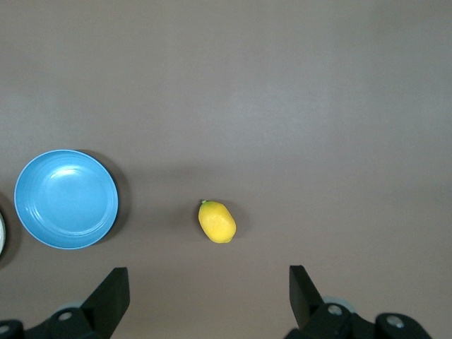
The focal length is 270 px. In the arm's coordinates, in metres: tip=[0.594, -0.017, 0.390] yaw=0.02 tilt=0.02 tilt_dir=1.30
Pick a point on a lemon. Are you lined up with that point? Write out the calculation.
Lemon: at (218, 221)
Where the gripper would land: (219, 181)
Offset right in the picture: about -0.002 m
Offset up in the picture: about -0.067 m
Picture right, in the arm's axes = (cos(yaw), sin(yaw)) = (cos(0.02), sin(0.02)) = (1.000, 0.020)
Picture up, in the arm's axes = (-sin(yaw), cos(yaw)) = (-0.020, 1.000)
Move = offset right * picture right + offset up * picture up = -0.002 * (1.000, 0.020) + (-0.067) * (-0.020, 1.000) = (-0.001, -0.067) m
New position = tip + move = (0.594, -0.017) + (-0.001, -0.067) = (0.593, -0.084) m
Length of the move = sqrt((-0.001)^2 + (-0.067)^2) = 0.067 m
Lined up (within 0.02 m)? 0.067 >= 0.02, so no
